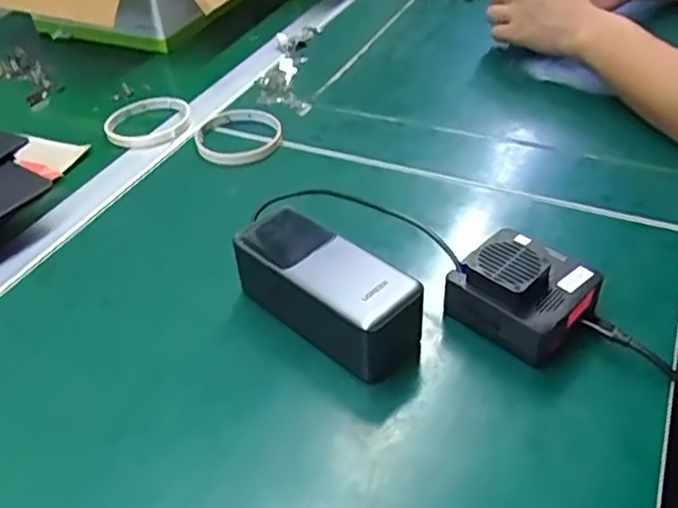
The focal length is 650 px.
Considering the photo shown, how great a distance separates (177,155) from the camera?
585mm

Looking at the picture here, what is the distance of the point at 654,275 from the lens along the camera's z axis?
480 mm

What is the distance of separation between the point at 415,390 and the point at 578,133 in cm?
32.9

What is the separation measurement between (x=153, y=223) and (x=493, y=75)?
39.1 cm

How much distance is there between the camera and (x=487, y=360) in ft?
1.37

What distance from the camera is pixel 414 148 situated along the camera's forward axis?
0.60 meters

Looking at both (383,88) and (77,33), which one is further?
(77,33)

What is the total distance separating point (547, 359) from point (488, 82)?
1.201 feet

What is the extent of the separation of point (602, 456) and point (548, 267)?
115mm

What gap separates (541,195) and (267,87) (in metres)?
0.31

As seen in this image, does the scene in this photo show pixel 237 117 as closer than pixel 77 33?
Yes

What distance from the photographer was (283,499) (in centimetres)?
34.8

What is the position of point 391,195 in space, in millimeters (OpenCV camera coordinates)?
(45, -50, 553)

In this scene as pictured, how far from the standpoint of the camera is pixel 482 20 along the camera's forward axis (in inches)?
28.67

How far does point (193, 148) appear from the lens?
602 millimetres

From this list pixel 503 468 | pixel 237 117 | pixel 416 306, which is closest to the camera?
pixel 503 468

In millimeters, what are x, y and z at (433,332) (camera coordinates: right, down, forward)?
(62, 52, 429)

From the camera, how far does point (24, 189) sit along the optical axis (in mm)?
498

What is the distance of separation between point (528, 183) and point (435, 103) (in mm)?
144

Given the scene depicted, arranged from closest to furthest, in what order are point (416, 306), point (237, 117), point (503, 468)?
point (503, 468) < point (416, 306) < point (237, 117)

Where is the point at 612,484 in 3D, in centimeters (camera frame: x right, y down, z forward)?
(14.6, 12.3, 34.8)

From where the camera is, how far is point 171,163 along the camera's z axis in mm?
574

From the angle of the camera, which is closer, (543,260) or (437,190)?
(543,260)
